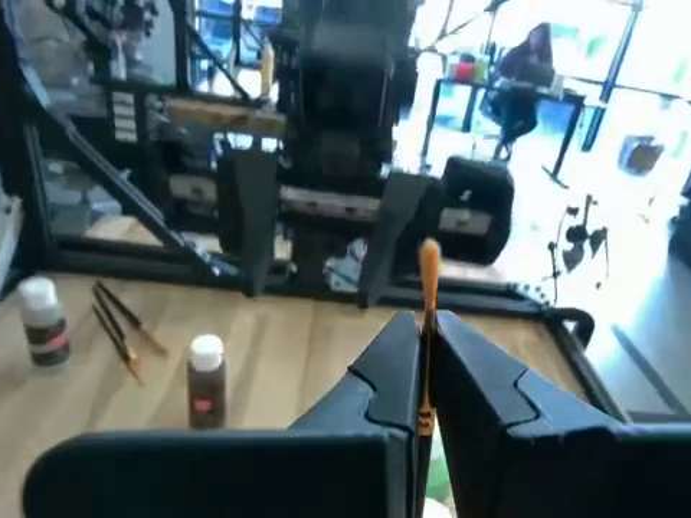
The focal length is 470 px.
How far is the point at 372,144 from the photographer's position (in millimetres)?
247

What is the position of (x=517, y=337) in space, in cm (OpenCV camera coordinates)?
(24.7, 11.3, 65.4)

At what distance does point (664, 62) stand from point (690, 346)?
2.591 meters

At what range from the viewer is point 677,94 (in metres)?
3.592

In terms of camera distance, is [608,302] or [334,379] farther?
[608,302]

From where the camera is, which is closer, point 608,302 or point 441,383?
point 441,383

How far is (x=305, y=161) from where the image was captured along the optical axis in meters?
0.245

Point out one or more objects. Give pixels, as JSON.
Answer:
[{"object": "brush", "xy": [426, 311]}]

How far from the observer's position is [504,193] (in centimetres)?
23.4

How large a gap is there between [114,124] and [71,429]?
1.496 m

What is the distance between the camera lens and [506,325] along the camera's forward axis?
0.676 m

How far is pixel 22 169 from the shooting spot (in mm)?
597

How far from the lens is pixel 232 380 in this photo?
1.734 feet

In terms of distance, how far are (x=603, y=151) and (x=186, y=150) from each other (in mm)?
4473

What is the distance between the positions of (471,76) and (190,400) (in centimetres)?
407.1

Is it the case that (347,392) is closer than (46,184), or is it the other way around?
(347,392)

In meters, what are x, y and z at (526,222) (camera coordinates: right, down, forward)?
(1.268, -0.258, 3.181)

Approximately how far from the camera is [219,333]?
59.8cm
